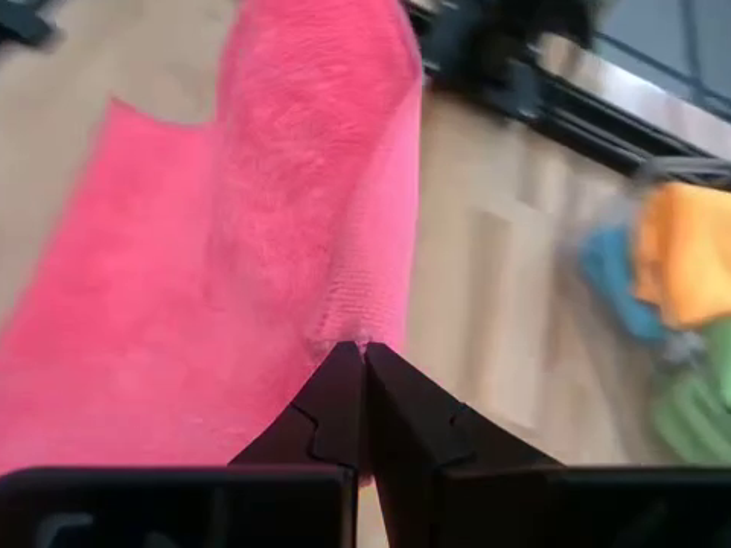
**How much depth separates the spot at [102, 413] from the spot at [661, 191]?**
13.9 centimetres

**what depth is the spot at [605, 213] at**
50.2 centimetres

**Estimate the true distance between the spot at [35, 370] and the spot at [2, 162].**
14.8 centimetres

